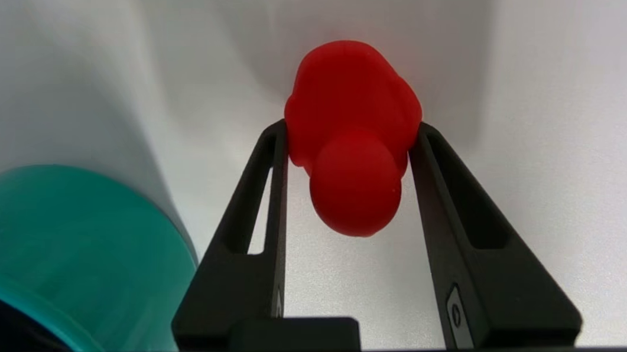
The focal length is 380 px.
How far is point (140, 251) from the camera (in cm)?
13.2
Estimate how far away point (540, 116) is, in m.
0.132
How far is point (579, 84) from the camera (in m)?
0.128
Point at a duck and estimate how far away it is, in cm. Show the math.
Pixel: (353, 122)
Edges: (324, 222), (371, 46)
Size in pixels = √((371 - 324)² + (222 - 46)²) = 182 px
Physical size ≈ 4.9 cm
Distance from the camera = focal length · physical size / size in pixels = 380 · 4.9 / 182 = 10.2 cm
